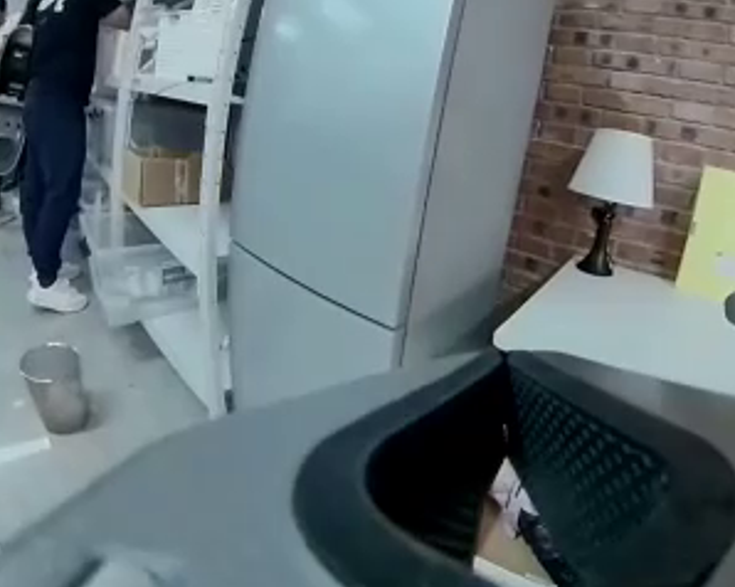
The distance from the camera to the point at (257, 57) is 73.6 cm.
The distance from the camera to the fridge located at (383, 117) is 55.1 cm.
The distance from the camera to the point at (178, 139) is 176.2 cm.
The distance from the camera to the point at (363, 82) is 55.9 cm.
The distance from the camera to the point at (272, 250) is 81.3 cm.
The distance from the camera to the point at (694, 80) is 57.8 cm.
